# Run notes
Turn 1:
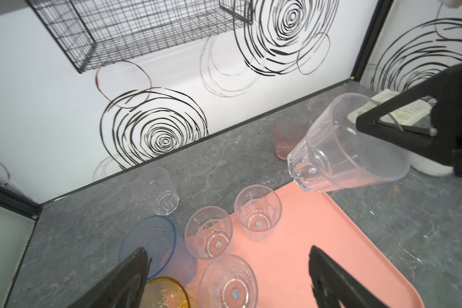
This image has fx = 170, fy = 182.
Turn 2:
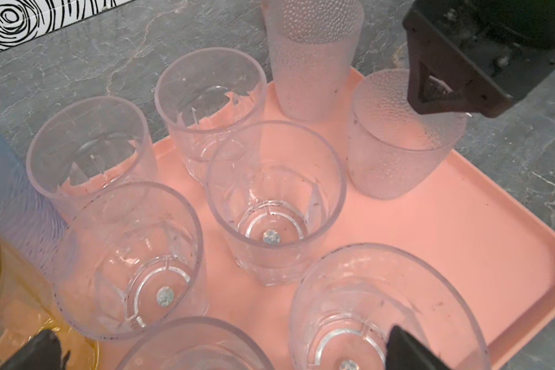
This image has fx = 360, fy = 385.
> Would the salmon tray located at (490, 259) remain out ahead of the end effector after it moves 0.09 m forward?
Yes
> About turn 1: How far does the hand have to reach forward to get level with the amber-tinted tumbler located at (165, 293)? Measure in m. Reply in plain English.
The fingertips would draw even with the amber-tinted tumbler located at (165, 293) after a forward move of 0.058 m.
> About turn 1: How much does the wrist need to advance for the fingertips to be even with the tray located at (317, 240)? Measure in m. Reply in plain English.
Projected onto the approach axis, the distance from the fingertips to the tray located at (317, 240) comes to 0.172 m.
